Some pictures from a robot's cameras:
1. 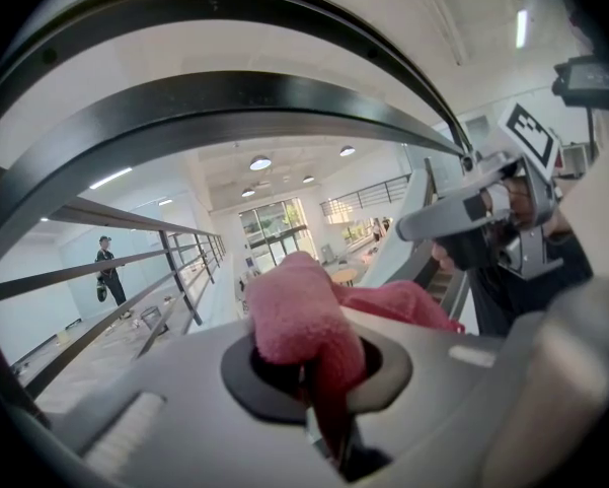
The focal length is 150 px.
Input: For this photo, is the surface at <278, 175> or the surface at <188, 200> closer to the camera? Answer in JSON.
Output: {"answer": "surface at <188, 200>"}
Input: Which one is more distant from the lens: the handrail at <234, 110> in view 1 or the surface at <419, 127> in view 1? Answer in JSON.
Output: {"answer": "surface at <419, 127> in view 1"}
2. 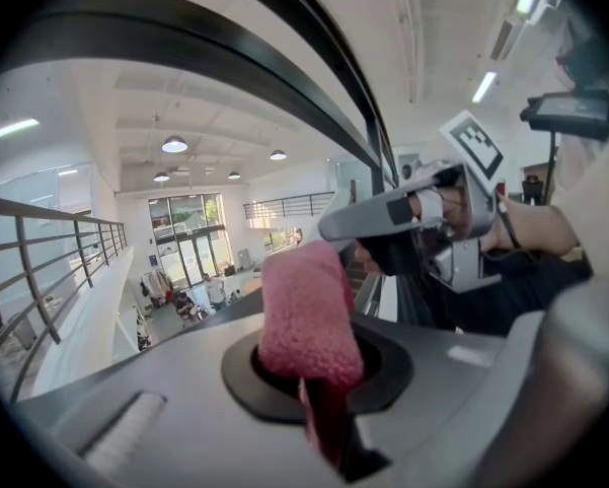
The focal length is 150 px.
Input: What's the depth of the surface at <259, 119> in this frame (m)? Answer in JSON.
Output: {"answer_m": 3.41}
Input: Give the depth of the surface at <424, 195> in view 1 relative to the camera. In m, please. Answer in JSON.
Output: {"answer_m": 3.17}
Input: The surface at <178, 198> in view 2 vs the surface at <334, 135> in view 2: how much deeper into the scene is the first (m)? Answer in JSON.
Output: {"answer_m": 5.08}
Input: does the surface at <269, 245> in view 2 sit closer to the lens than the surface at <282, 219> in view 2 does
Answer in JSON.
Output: {"answer": false}
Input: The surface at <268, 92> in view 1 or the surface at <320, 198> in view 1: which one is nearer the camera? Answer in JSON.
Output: {"answer": "surface at <268, 92> in view 1"}
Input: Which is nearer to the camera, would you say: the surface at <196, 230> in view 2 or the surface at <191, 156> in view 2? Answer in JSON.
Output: {"answer": "surface at <191, 156> in view 2"}
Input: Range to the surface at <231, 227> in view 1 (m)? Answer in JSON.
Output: {"answer_m": 6.52}
